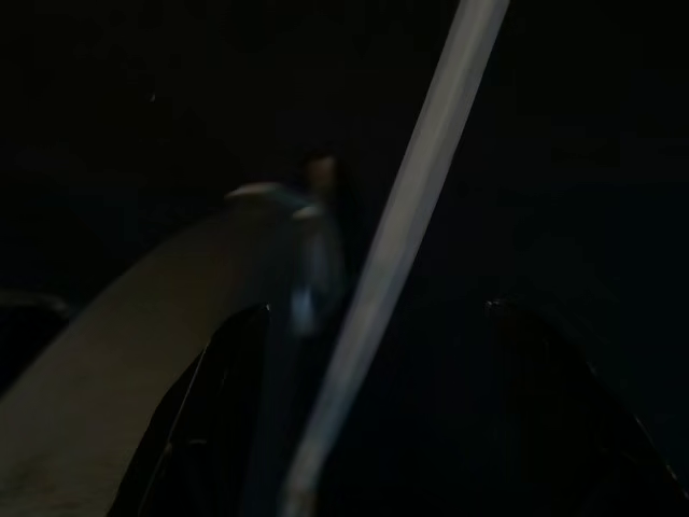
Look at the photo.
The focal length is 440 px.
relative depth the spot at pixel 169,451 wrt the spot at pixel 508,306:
-3.9 cm
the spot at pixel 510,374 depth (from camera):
8.7 cm
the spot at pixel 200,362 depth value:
7.8 cm
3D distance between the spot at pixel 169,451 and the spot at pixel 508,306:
7.6 cm
